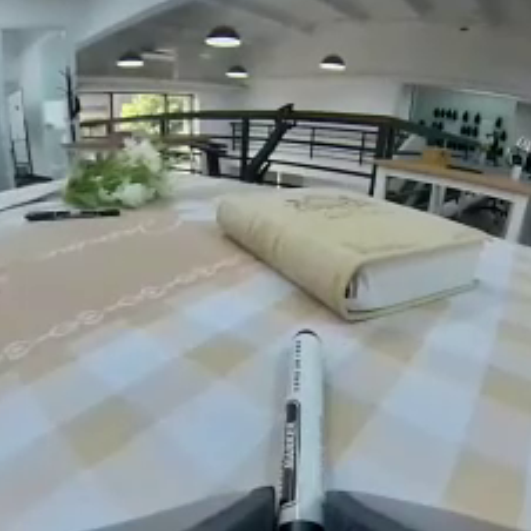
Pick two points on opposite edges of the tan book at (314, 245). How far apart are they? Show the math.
Physical size ≈ 26.5 cm
Edges: (219, 220), (469, 288)
Apparent size = sqrt((469 - 219)^2 + (288 - 220)^2) = 259 px
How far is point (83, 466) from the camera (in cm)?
13.1
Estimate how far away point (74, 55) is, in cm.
396.6
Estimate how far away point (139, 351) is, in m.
0.205
